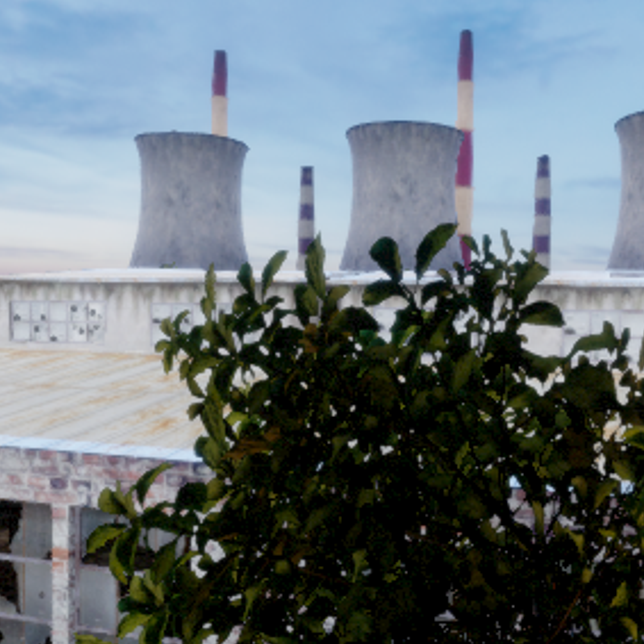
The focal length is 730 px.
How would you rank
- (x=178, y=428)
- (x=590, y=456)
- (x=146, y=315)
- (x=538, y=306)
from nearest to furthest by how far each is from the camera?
(x=538, y=306)
(x=590, y=456)
(x=178, y=428)
(x=146, y=315)

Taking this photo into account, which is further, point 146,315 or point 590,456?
point 146,315

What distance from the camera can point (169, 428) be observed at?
32.8 feet

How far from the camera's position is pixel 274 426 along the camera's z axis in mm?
1903

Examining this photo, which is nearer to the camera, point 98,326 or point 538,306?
point 538,306

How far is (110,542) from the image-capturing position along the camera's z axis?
21.2m

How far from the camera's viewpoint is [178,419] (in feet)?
34.3

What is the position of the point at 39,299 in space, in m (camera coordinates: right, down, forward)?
(-13.65, -1.03, 37.88)

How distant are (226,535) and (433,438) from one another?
2.26 feet

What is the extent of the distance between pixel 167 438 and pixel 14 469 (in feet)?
6.58

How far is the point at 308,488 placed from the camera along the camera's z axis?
2016 mm

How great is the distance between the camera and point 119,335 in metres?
36.2

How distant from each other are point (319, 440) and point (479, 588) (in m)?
0.91

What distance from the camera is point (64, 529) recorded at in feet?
31.3

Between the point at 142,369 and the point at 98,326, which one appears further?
the point at 98,326

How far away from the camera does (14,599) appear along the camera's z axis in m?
17.4

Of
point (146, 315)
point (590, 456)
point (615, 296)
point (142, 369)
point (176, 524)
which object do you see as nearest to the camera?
point (176, 524)

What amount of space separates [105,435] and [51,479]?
812mm

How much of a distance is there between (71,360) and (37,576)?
4.25 metres

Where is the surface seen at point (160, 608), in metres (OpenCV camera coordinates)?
(-0.54, 0.99, 2.57)

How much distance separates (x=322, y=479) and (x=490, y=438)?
0.90 m

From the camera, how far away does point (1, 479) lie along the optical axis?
9903 mm

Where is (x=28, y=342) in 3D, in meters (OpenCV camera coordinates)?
(-14.30, 1.11, 38.16)
